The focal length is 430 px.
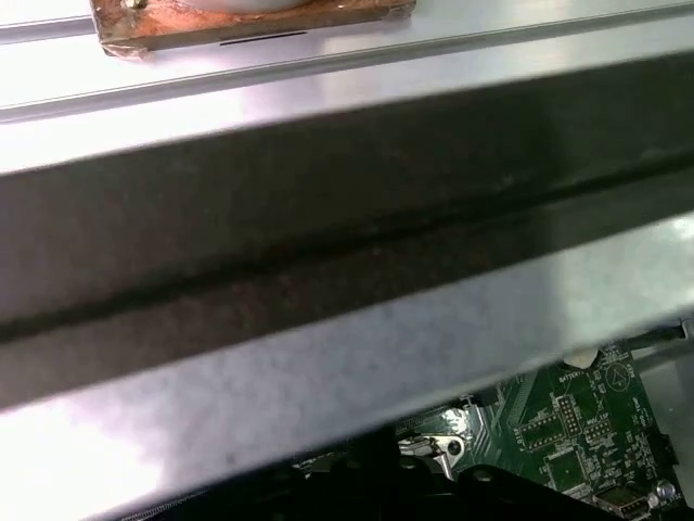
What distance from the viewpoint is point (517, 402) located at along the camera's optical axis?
0.182m

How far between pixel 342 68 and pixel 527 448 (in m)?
0.199

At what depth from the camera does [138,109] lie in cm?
19.7

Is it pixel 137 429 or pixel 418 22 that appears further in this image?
pixel 418 22

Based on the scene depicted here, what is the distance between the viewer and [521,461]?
177 mm

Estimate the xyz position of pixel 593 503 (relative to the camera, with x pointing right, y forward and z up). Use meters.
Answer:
(0.105, 0.180, -0.101)

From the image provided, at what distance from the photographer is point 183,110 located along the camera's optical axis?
20.1cm

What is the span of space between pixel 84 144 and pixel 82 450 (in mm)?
180

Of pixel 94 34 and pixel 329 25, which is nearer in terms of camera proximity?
pixel 94 34

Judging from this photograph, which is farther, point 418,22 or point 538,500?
point 418,22

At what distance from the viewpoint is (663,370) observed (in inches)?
8.40

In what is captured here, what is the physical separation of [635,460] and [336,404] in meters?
0.195

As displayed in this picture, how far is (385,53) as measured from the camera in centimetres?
22.7

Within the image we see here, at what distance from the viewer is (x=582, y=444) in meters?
0.184

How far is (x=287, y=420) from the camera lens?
0.055 m

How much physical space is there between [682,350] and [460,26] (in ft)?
0.681

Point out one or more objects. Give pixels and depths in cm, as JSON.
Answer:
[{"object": "green board", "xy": [574, 433], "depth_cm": 18.4}, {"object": "case", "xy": [326, 359], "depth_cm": 5.6}]

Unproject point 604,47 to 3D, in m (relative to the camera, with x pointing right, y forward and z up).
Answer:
(0.154, 0.252, 0.129)
